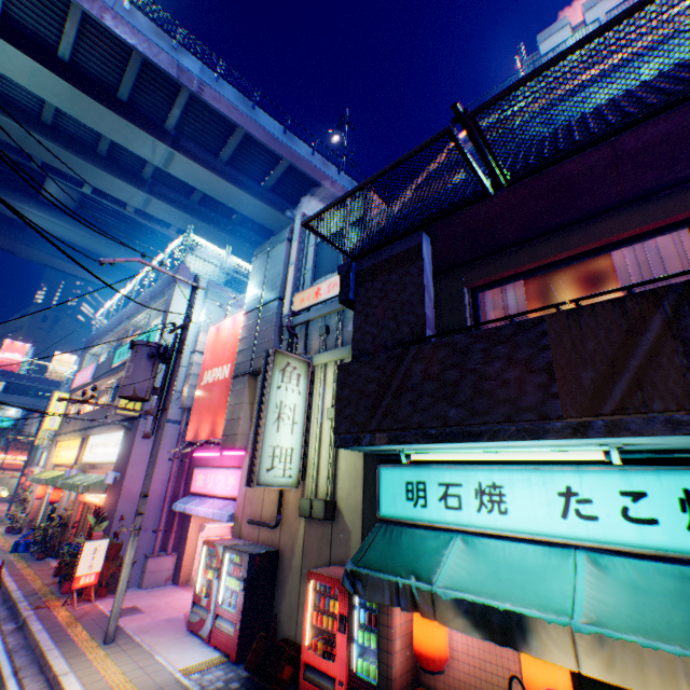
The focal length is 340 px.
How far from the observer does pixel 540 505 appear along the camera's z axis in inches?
152

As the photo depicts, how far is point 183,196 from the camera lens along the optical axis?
27.9 metres

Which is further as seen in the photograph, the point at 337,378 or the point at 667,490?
the point at 337,378

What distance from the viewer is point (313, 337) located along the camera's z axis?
10.7 m

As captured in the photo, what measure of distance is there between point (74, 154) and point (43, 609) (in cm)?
2608

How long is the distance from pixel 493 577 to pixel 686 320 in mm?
3062

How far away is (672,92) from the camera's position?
11.3ft

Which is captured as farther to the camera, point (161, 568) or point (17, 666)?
point (161, 568)

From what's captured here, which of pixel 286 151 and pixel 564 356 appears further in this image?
pixel 286 151

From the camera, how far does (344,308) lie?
31.8ft

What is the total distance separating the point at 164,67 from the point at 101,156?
8976 millimetres

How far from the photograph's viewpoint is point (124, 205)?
2970cm

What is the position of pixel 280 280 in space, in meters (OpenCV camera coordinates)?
(-2.26, -2.26, 12.17)

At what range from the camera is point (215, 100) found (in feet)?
69.3

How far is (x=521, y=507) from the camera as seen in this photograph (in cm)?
398

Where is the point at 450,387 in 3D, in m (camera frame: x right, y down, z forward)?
(1.20, 0.49, 3.93)

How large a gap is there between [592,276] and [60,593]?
54.4 feet

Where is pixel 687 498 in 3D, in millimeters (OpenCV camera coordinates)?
(3114, 1398, 3139)

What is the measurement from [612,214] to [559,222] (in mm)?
611

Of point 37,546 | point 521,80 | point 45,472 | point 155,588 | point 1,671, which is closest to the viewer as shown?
point 521,80

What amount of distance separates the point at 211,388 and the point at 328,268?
22.1ft

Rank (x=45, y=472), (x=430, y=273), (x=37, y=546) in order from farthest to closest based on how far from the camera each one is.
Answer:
1. (x=45, y=472)
2. (x=37, y=546)
3. (x=430, y=273)

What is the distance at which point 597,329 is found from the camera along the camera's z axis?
10.3 feet
